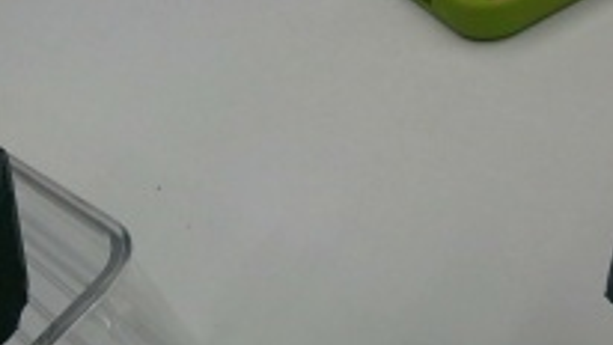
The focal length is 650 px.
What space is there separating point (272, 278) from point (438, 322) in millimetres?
52

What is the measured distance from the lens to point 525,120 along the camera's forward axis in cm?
21.0

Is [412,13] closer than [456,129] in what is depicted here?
No

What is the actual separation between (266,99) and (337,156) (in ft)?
0.158

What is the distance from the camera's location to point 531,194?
190 mm

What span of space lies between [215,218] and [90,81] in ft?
0.409

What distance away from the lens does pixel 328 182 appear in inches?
8.49

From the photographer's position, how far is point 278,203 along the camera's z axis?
21.5 cm

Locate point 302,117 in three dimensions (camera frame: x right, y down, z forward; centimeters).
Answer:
(-0.2, -2.0, 24.3)

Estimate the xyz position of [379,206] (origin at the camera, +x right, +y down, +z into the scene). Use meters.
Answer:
(0.022, 0.011, 0.203)

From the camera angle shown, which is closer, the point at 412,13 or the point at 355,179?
the point at 355,179

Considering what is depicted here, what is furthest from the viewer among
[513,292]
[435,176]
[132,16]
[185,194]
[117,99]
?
[132,16]

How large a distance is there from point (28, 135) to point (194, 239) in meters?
0.122

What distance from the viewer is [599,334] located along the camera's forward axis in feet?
0.513

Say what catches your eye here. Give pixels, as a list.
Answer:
- clear plastic tray (120, 242)

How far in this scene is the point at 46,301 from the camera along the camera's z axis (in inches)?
8.34

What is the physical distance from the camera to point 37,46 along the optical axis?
0.345 metres

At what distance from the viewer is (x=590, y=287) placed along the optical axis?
6.53 inches
